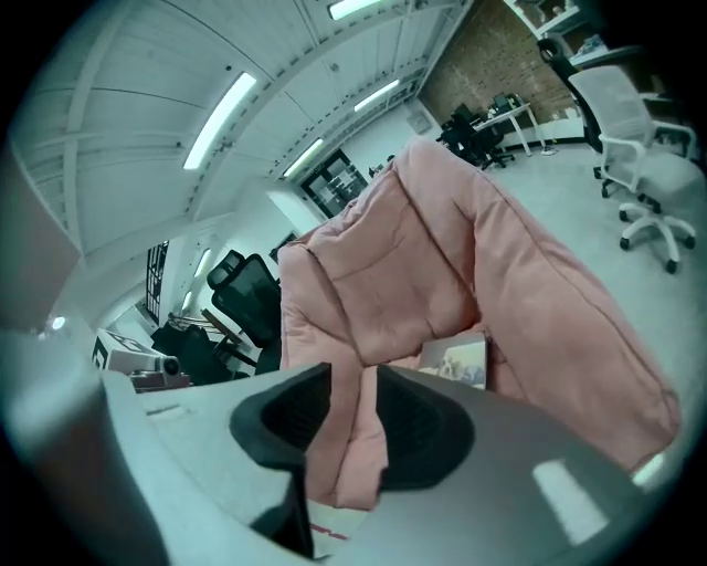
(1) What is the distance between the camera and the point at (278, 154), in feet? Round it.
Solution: 10
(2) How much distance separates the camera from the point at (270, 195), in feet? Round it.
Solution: 11
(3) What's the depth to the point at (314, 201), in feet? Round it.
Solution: 16
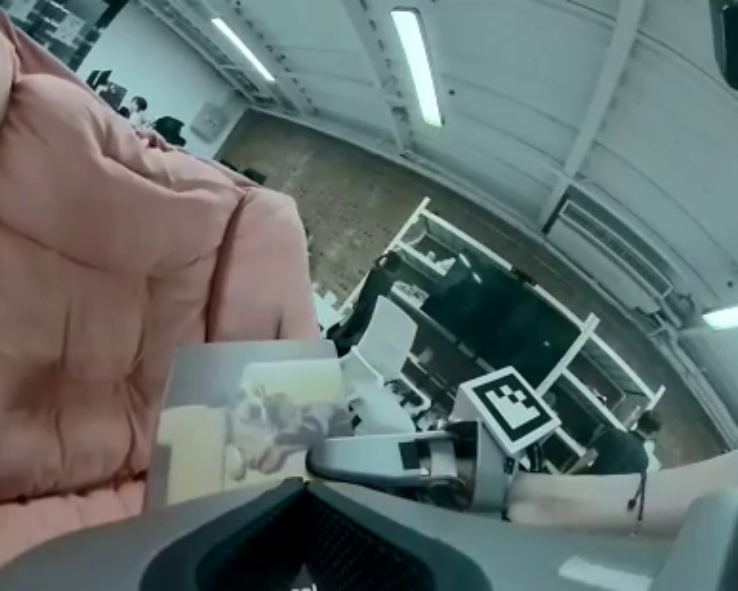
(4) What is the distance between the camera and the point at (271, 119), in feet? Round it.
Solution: 17
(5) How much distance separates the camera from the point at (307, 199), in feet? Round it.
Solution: 15
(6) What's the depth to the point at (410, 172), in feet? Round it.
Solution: 14
